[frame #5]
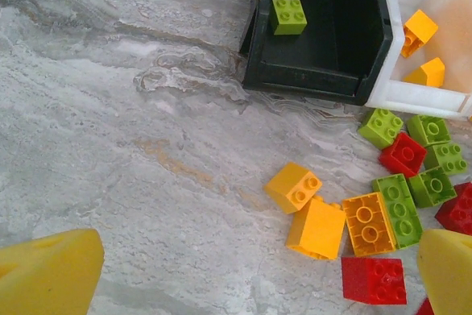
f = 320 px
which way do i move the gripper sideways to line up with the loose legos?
right

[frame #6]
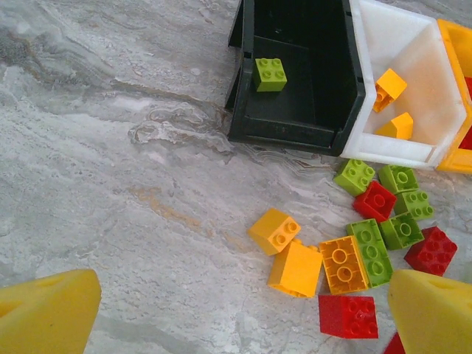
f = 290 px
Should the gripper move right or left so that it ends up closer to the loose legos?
right

